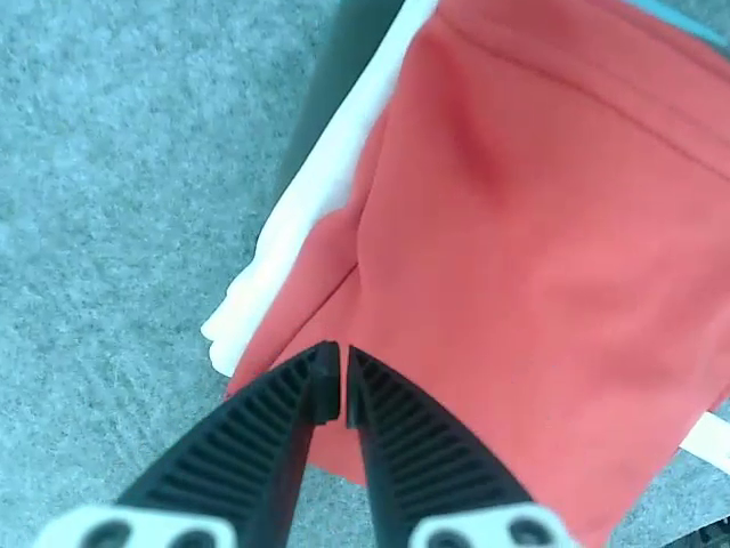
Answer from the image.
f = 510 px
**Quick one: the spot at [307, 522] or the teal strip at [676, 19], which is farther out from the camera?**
the spot at [307, 522]

